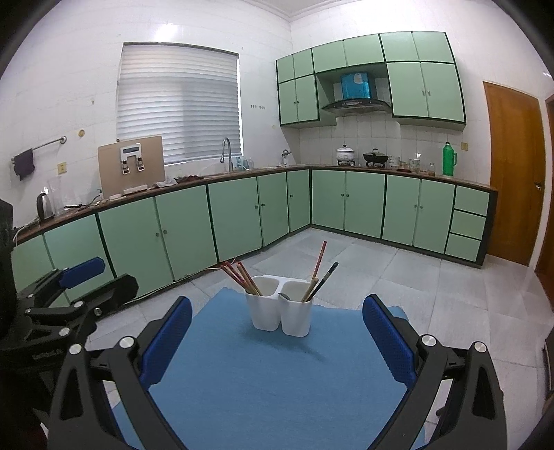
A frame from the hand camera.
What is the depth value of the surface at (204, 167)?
The z-distance from the camera to the surface at (204, 167) is 6.6 ft.
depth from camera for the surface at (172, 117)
In this image, the depth of the surface at (172, 117) is roughly 5.4 ft.
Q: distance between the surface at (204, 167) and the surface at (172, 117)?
A straight line from the surface at (204, 167) to the surface at (172, 117) would be 2.1 ft long.
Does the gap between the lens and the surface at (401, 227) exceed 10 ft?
No
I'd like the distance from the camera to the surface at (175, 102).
Measured from the camera, the surface at (175, 102) is 5.3 ft away.
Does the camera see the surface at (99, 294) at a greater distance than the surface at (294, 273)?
No
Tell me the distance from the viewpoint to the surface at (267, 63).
The surface at (267, 63) lies at roughly 7.3 ft from the camera.
